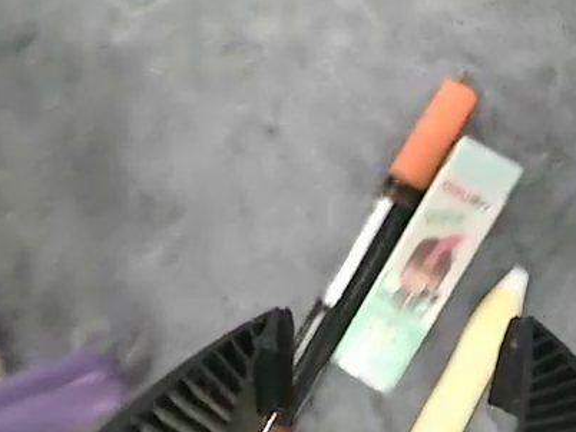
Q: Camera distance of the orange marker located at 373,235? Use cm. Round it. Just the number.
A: 16
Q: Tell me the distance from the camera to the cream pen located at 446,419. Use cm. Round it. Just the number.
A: 15
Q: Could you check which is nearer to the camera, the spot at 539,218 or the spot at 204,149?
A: spot at 539,218
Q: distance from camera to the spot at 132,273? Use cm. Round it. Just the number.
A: 19
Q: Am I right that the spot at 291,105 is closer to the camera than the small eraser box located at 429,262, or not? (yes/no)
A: no
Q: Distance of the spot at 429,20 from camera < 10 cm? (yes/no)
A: no
